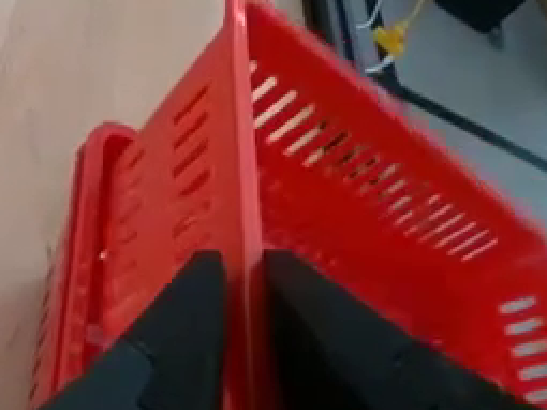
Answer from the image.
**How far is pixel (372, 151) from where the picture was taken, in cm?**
About 20.5 centimetres from the camera.

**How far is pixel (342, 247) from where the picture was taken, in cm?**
About 23.2 centimetres from the camera.

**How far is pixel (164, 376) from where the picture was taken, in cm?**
About 6.5 centimetres from the camera.

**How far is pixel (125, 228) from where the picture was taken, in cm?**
About 15.7 centimetres from the camera.

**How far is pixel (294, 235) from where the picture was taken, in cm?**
About 22.1 centimetres from the camera.

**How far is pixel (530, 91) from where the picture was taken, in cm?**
About 290.0 centimetres from the camera.

